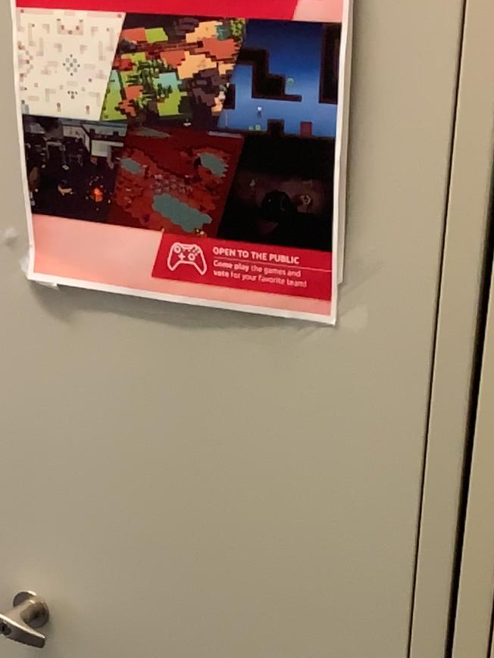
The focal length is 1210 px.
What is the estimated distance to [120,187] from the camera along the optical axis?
3.42ft

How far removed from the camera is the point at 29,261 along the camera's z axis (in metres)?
1.11

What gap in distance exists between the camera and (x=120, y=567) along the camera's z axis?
1.15 m

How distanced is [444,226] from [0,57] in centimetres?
41

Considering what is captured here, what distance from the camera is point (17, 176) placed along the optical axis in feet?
3.59

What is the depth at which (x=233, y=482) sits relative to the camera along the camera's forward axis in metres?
1.07

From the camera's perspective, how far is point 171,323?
3.47 ft

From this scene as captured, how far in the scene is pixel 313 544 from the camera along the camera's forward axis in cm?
105

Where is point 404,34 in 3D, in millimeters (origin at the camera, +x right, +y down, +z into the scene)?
(115, -214, 913)

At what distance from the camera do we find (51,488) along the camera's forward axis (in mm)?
1168

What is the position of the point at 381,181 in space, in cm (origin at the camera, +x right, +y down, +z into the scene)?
(10, -11, 95)

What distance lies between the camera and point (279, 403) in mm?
1032

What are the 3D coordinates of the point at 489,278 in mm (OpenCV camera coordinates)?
(183, -38, 922)
